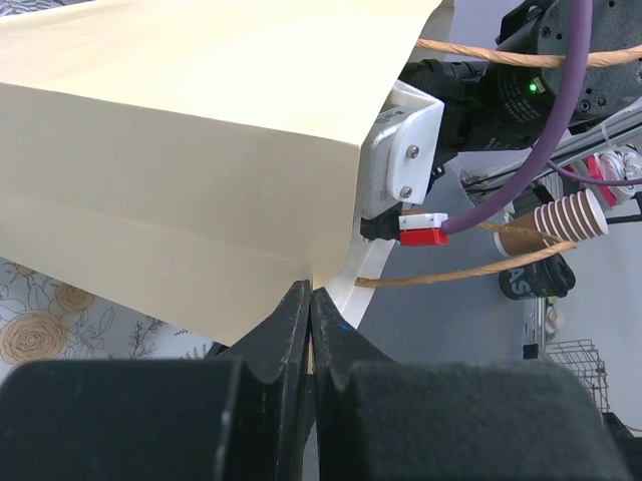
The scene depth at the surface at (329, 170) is 12 cm.
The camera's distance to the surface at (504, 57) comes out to 18 cm.
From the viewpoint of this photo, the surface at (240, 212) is 14 cm away.
